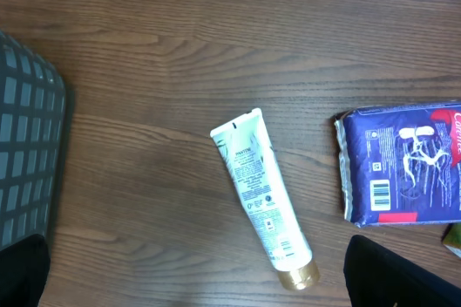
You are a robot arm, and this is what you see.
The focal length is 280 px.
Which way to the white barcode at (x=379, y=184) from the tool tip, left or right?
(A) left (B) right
(B)
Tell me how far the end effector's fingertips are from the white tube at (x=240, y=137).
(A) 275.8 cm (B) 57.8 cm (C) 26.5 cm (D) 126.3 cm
(C)
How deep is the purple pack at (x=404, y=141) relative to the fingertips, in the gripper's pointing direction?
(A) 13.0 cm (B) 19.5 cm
(B)
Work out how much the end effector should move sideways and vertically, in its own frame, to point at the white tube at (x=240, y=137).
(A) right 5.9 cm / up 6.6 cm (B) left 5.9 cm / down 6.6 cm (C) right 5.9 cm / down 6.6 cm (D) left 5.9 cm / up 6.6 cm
(C)
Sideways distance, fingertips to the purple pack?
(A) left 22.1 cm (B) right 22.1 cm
(B)
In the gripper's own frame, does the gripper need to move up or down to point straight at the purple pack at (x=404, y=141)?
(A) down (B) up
(A)
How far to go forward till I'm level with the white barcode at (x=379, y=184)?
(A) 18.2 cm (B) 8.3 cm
(A)
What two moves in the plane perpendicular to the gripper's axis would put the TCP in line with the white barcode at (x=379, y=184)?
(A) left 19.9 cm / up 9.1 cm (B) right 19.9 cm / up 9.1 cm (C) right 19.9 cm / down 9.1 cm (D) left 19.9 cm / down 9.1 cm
(C)
